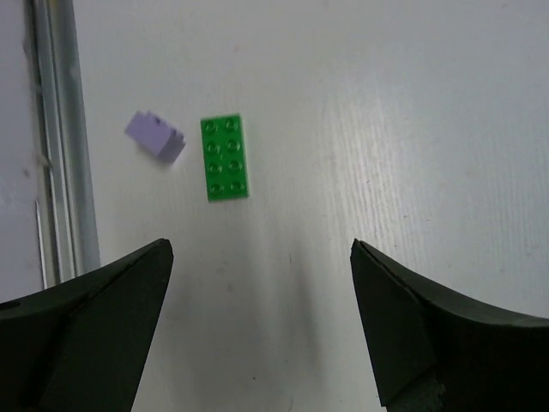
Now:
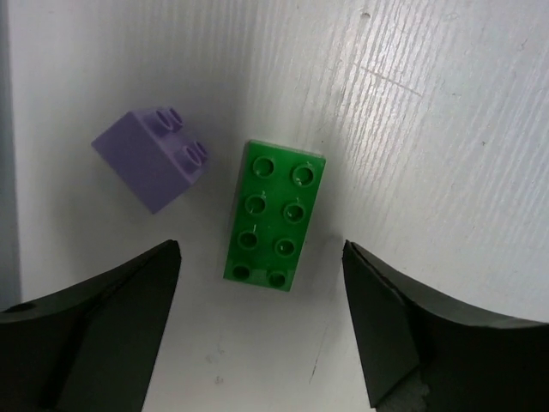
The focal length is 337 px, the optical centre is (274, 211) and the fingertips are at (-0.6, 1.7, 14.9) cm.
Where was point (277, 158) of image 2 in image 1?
[216, 121]
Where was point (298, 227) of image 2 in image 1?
[237, 152]
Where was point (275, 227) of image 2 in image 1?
[225, 155]
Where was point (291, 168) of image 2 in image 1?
[224, 123]
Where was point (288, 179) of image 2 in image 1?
[224, 129]
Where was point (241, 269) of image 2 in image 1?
[216, 188]
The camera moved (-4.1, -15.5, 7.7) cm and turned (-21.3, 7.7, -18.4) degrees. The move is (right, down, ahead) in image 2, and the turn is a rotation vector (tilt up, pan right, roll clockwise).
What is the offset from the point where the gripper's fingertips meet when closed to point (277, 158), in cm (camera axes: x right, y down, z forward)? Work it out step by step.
In image 1: (216, 121)
Lens distortion: small
Without the rotation = (216, 121) rotated by (21.3, -7.7, 18.4) degrees = (214, -67)
Parallax in y = -67 - 158 = -225 px
Pixels from centre = -67 - 211 = -278 px
Depth = (focal length · move down - pixels from centre · move ahead) / parallax = (337 · (-15.5) - (-278) · 7.7) / (-225) = (-5223.5 - (-2140.6)) / (-225) = -3082.9 / (-225) = 13.7 cm
Right of the camera = (x - centre x) · depth / focal length = (277 - 274) · 13.7 / 337 = 0.1 cm
Down from the camera = (y - centre y) · depth / focal length = (158 - 211) · 13.7 / 337 = -2.2 cm
Offset = (right, down, depth) - fingertips = (0.1, -2.2, 13.7) - (-0.6, 1.7, 14.9) = (0.7, -3.9, -1.2) cm
If I closed now, would that point be between the fingertips? no
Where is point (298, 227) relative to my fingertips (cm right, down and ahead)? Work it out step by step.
In image 1: (237, 152)
Lens distortion: small
Without the rotation = (237, 152) rotated by (21.3, -7.7, 18.4) degrees = (228, -13)
Parallax in y = -13 - 227 = -240 px
Pixels from centre = -13 - 211 = -224 px
Depth = (focal length · move down - pixels from centre · move ahead) / parallax = (337 · (-15.5) - (-224) · 7.7) / (-240) = (-5223.5 - (-1724.8)) / (-240) = -3498.7 / (-240) = 14.6 cm
Right of the camera = (x - centre x) · depth / focal length = (298 - 274) · 14.6 / 337 = 1.0 cm
Down from the camera = (y - centre y) · depth / focal length = (227 - 211) · 14.6 / 337 = 0.7 cm
Offset = (right, down, depth) - fingertips = (1.0, 0.7, 14.6) - (-0.6, 1.7, 14.9) = (1.6, -1.0, -0.3) cm
If I closed now, would that point be between the fingertips? maybe
